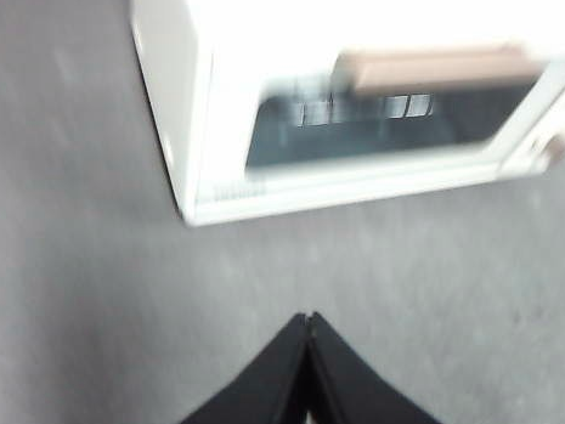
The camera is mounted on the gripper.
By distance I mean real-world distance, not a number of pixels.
The Euclidean distance from pixel column 422, row 46 to pixel column 43, row 175 measures 29.7 centimeters.
From where the picture was taken, pixel column 103, row 128 is about 47.4 centimeters away.
The picture puts pixel column 468, row 259 at a depth of 48.4 centimeters.
The z-distance from the camera to pixel column 422, row 46 is 33.2 centimeters.
Judging by eye, pixel column 43, row 175 is 43.7 centimeters from the camera.
